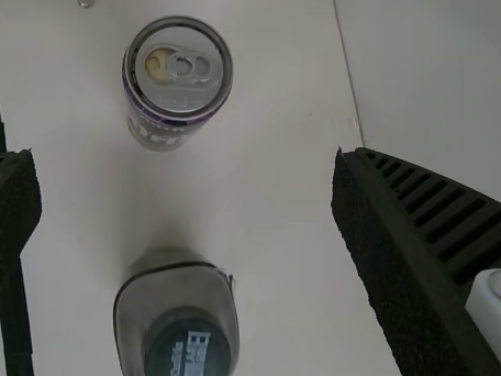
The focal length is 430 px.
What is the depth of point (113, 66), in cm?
36.0
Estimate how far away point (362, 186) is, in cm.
9.6
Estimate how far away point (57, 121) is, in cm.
34.6
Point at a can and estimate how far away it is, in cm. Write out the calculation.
Location: (178, 64)
Opposite edges: (133, 42), (209, 118)
Size in pixels = √((209 - 133)² + (118 - 42)²) = 107 px
True size ≈ 5.3 cm
Distance = focal length · true size / size in pixels = 430 · 5.3 / 107 = 21.3 cm
